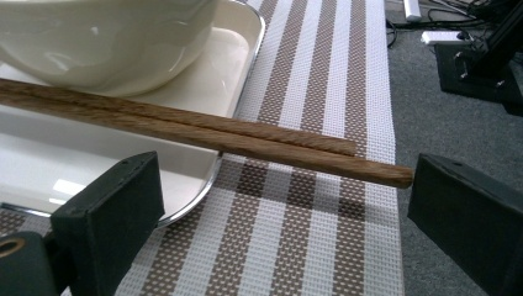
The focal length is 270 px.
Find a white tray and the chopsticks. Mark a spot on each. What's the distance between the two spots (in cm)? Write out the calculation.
White tray: pixel (37, 167), depth ≈ 11.9 cm
Chopsticks: pixel (204, 132), depth ≈ 10.4 cm
Difference in the image plane ≈ 7.9 cm
Depth difference = 11.9 - 10.4 = 1.5 cm
Distance = √(difference in the image plane² + depth difference²) = √(7.9² + 1.5²) = 8.0 cm
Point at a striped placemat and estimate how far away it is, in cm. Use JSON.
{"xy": [321, 79], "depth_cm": 15.7}
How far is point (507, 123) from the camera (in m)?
0.963
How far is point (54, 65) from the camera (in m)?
0.099
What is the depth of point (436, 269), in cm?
65.9
